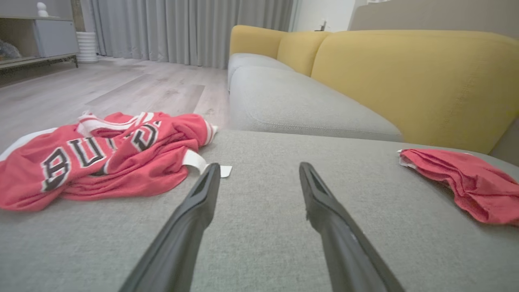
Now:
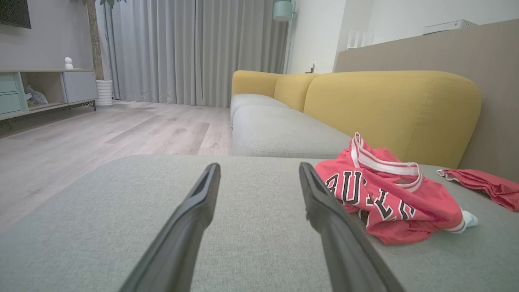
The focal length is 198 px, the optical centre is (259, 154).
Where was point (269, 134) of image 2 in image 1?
[275, 101]
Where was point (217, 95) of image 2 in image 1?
[213, 54]
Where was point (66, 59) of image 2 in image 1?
[39, 5]
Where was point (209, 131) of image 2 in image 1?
[203, 95]
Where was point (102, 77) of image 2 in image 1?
[83, 28]
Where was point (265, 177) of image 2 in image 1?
[277, 167]
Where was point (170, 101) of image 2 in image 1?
[161, 59]
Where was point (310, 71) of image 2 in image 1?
[321, 29]
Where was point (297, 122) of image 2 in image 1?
[307, 88]
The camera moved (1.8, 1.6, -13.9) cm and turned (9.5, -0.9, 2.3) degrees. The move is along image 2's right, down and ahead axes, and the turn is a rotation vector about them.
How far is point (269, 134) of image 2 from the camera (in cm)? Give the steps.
Match in image 1: (275, 101)
Lens distortion: small
With the camera's turn undone = (275, 101) rotated by (-9.5, 0.9, -2.3) degrees = (276, 134)
Disparity in x = 276 - 269 = 7 px, too small to triangulate
Depth ≈ 82.4 cm
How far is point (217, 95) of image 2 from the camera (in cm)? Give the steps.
Match in image 1: (213, 54)
Lens distortion: small
With the camera's turn undone = (213, 54) rotated by (-9.5, 0.9, -2.3) degrees = (216, 94)
Disparity in x = 216 - 217 = -1 px, too small to triangulate
Depth ≈ 373.9 cm
